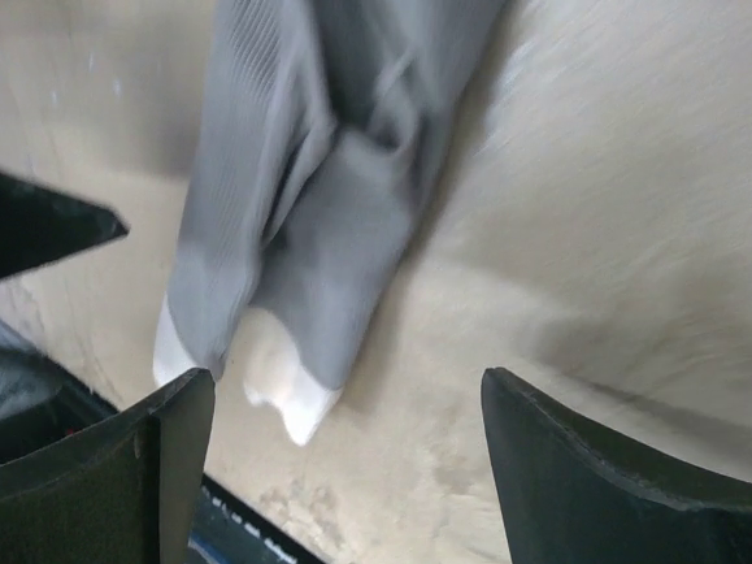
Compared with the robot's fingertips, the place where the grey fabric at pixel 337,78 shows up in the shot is higher.
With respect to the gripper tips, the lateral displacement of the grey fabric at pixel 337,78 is 3 mm to the left.
